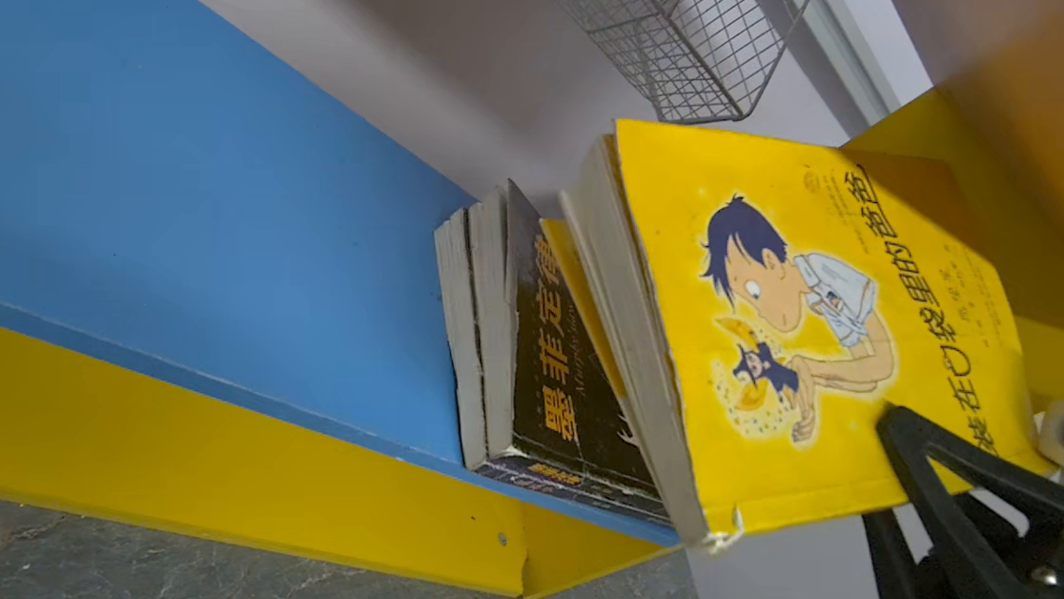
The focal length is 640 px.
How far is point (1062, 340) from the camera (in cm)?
32.9
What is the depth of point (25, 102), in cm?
23.2
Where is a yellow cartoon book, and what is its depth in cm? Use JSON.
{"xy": [798, 295], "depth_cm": 25.8}
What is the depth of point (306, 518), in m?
0.394
